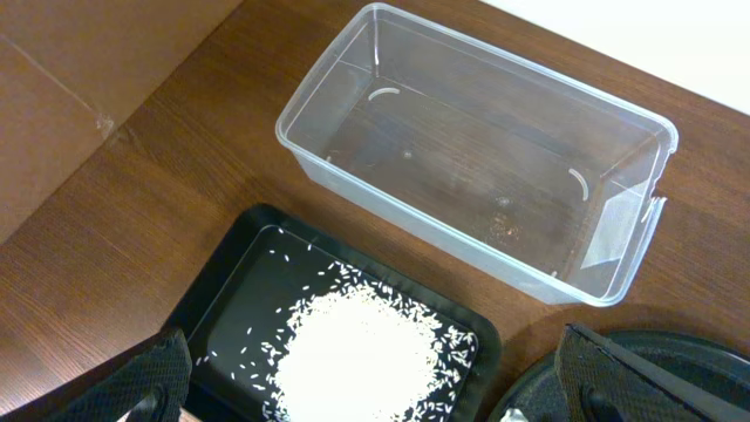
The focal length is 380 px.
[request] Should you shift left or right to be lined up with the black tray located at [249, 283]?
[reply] The answer is left.
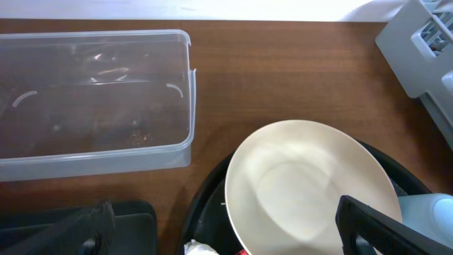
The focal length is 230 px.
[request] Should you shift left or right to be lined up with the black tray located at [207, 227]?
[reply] The answer is left.
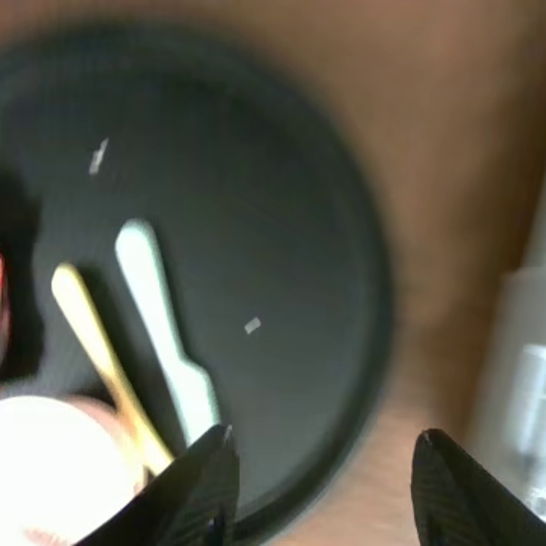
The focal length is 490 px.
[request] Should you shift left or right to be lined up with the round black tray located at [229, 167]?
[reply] The answer is left.
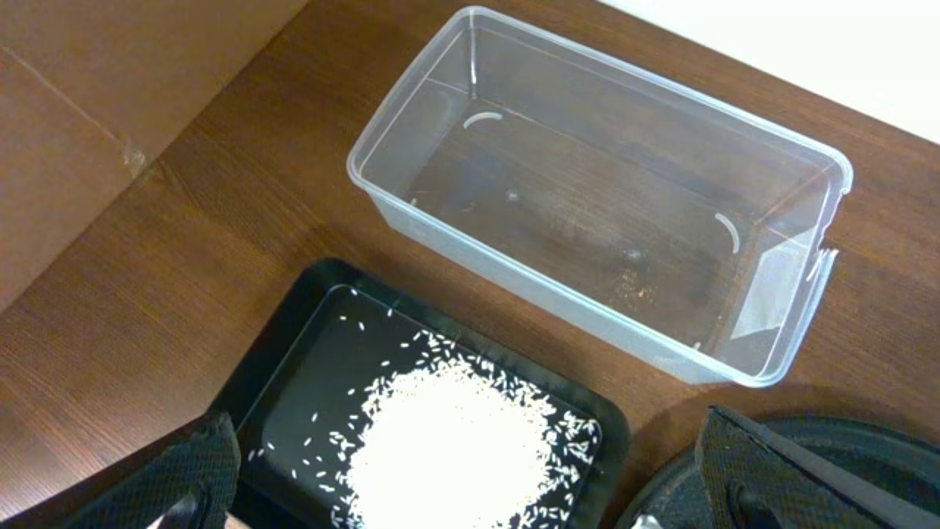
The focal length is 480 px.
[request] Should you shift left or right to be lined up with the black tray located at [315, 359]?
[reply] The answer is left.
